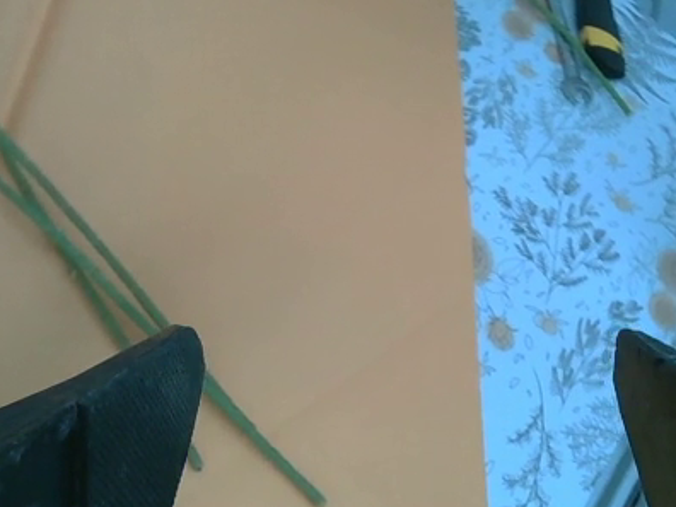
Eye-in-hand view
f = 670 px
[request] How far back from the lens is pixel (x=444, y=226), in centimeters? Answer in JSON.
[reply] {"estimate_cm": 43.1}
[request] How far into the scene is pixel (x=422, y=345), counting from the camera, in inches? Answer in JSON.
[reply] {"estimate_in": 15.2}
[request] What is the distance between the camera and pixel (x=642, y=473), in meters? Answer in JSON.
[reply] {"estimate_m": 0.123}
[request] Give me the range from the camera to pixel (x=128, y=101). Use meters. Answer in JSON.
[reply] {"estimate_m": 0.401}
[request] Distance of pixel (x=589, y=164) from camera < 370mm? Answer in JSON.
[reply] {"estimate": false}
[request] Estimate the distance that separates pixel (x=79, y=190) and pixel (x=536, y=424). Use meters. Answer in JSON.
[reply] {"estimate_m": 0.288}
